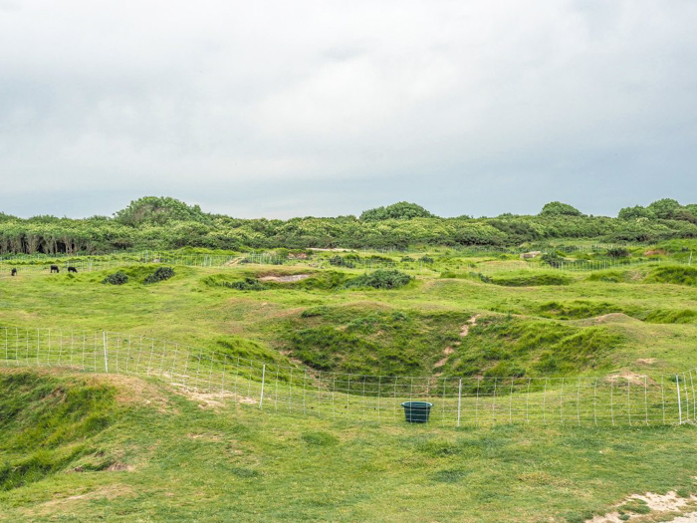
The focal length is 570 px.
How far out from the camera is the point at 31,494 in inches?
528

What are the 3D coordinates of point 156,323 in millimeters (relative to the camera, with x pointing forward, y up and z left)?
(36375, -3945, 12249)

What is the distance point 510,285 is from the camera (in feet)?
181

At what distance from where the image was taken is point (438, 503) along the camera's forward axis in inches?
498

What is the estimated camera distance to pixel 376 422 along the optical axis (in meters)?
19.3

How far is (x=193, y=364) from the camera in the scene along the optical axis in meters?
26.6

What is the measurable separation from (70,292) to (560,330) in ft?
121

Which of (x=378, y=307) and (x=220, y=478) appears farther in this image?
(x=378, y=307)

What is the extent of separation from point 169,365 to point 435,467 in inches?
581

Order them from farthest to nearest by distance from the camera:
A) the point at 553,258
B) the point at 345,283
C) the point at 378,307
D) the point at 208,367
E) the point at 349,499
1. the point at 553,258
2. the point at 345,283
3. the point at 378,307
4. the point at 208,367
5. the point at 349,499

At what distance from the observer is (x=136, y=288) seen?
4928cm

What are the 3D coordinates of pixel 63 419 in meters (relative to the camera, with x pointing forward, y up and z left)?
(18.52, -5.15, 9.28)

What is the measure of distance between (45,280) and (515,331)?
1550 inches

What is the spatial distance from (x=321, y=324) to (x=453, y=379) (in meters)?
10.3

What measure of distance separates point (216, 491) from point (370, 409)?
932 centimetres

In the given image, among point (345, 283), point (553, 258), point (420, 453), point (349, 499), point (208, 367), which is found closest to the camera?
point (349, 499)

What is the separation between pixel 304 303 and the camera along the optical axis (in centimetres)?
4400

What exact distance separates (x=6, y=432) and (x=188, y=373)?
727 cm

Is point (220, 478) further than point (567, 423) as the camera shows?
No

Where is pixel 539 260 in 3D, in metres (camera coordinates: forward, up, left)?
(75.88, 0.13, -25.42)

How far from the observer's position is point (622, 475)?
549 inches

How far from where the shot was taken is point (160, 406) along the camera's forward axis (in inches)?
739
